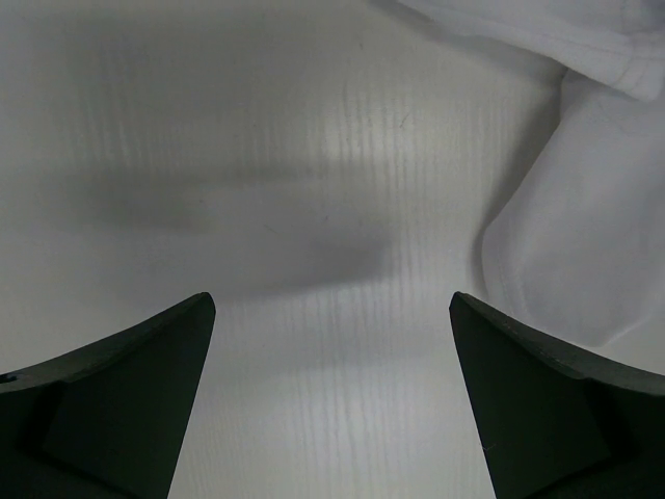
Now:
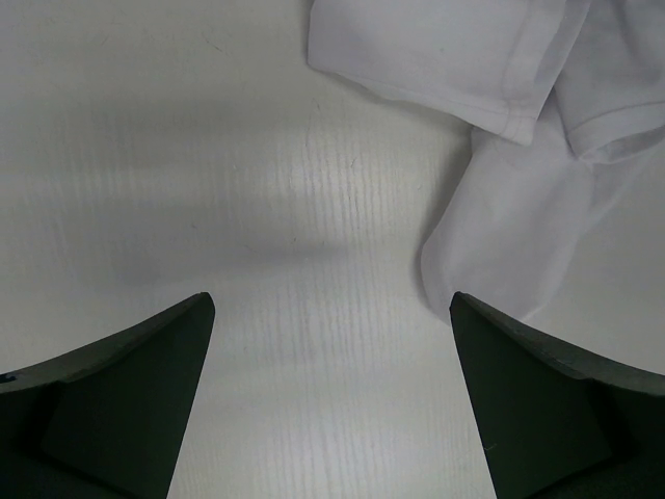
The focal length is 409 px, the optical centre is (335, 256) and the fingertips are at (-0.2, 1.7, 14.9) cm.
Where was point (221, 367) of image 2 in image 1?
[237, 366]
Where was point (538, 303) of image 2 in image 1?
[636, 317]
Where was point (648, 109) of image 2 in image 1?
out of view
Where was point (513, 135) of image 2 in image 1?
[633, 85]
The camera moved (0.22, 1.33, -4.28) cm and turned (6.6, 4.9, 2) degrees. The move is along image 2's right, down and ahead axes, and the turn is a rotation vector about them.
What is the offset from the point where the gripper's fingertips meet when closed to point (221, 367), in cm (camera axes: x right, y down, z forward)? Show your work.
In image 1: (237, 366)
Lens distortion: small
With the camera's turn undone = (237, 366) rotated by (-6.6, -4.9, -2) degrees = (199, 426)
Shift in y = 426 - 367 = 59 px
Pixels from centre = 426 - 256 = 170 px
Depth = (focal length * move down - pixels from centre * move ahead) / shift = (409 * 1.33 - 170 * (-4.28)) / 59 = (543.97 - (-727.6)) / 59 = 1271.57 / 59 = 21.6 cm
Right of the camera = (x - centre x) * depth / focal length = (221 - 335) * 21.6 / 409 = -6.0 cm
Down from the camera = (y - centre y) * depth / focal length = (367 - 256) * 21.6 / 409 = 5.9 cm
From the fingertips = (right, down, depth) - fingertips = (-6.0, 5.9, 21.6) - (-0.2, 1.7, 14.9) = (-5.8, 4.2, 6.7) cm
Would the fingertips close on that exact spot? no
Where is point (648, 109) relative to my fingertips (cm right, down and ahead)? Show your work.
In image 1: out of view, so can't triangulate
Depth by eye: about 22.2 cm
Right of the camera: about 17.3 cm
Down from the camera: about -8.1 cm
From the fingertips = (right, down, depth) - fingertips = (17.3, -8.1, 22.2) - (-0.2, 1.7, 14.9) = (17.5, -9.8, 7.3) cm
Would the fingertips close on that exact spot? no
